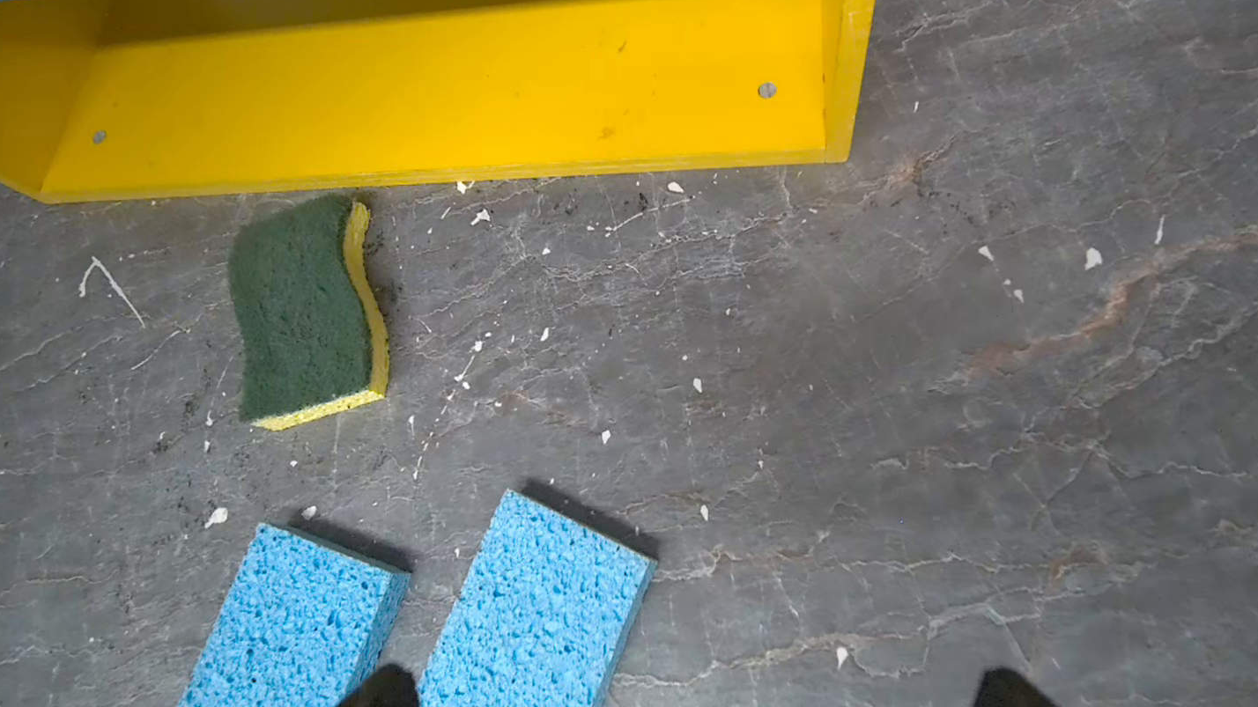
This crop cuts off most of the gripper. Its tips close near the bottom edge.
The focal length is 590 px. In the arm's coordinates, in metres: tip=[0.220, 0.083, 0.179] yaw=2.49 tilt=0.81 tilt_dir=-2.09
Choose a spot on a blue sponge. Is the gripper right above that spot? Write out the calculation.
Blue sponge: pixel (544, 613)
Going straight down, the gripper lands at: (761, 622)
Error right in the image ~ -0.092 m
Error up in the image ~ 0.002 m
Image right, in the arm's axes = (cos(yaw), sin(yaw)) = (cos(2.49), sin(2.49)) = (-0.795, 0.606)
Image up, in the arm's axes = (-sin(yaw), cos(yaw)) = (-0.606, -0.795)
Move = error right * image right + error up * image up = -0.092 * (-0.795, 0.606) + 0.002 * (-0.606, -0.795) = (0.072, -0.057) m
New position = tip + move = (0.220, 0.083) + (0.072, -0.057) = (0.292, 0.026) m
Distance to move = sqrt(0.072**2 + (-0.057)**2) = 0.092 m
Lined up (within 0.02 m)? 0.092 >= 0.02, so no
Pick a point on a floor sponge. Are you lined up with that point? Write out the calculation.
Floor sponge: pixel (315, 345)
Going straight down, the gripper lands at: (761, 622)
Error right in the image ~ -0.220 m
Error up in the image ~ 0.117 m
Image right, in the arm's axes = (cos(yaw), sin(yaw)) = (cos(2.49), sin(2.49)) = (-0.795, 0.606)
Image up, in the arm's axes = (-sin(yaw), cos(yaw)) = (-0.606, -0.795)
Move = error right * image right + error up * image up = -0.220 * (-0.795, 0.606) + 0.117 * (-0.606, -0.795) = (0.104, -0.226) m
New position = tip + move = (0.220, 0.083) + (0.104, -0.226) = (0.324, -0.143) m
Distance to move = sqrt(0.104**2 + (-0.226)**2) = 0.249 m
Lined up (within 0.02 m)? 0.249 >= 0.02, so no
